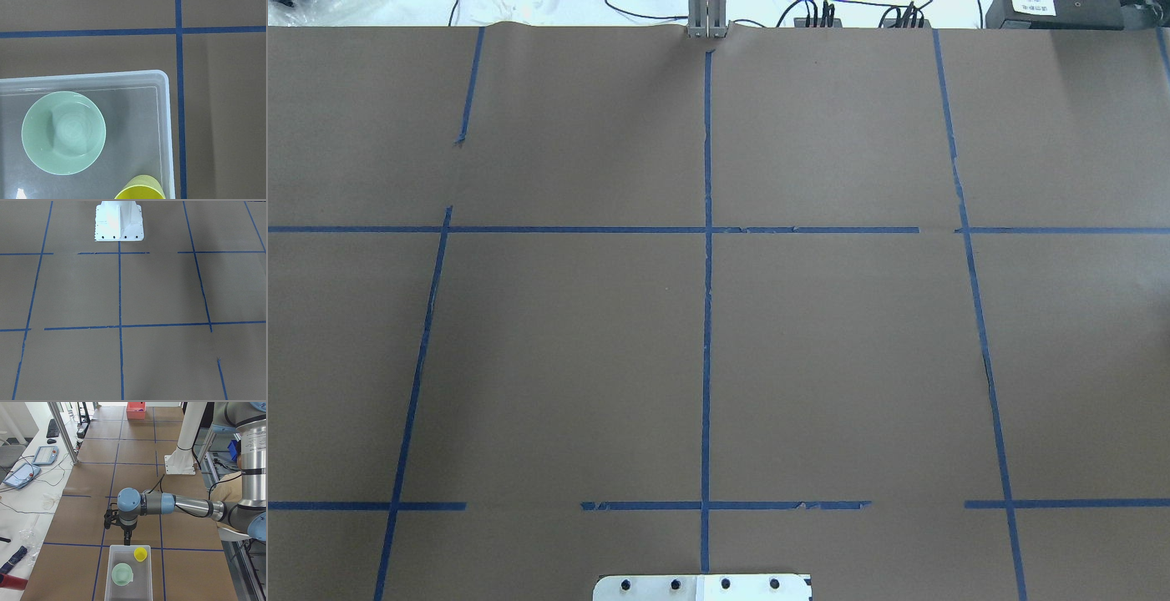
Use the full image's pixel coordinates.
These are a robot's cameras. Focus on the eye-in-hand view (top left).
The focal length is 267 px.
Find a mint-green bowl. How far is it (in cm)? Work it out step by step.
Position in the image: (63, 132)
Edge pixels: (34, 103), (93, 162)
Apparent size = sqrt((93 - 34)**2 + (162 - 103)**2) = 83 px
Actual size ~ 12.3 cm
Depth = focal length * actual size / apparent size = 267 * 12.3 / 83 = 39.6 cm
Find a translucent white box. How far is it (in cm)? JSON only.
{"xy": [166, 122], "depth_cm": 33.9}
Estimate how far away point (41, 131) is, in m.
0.420
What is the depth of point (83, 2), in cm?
43.1
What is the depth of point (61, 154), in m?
0.419
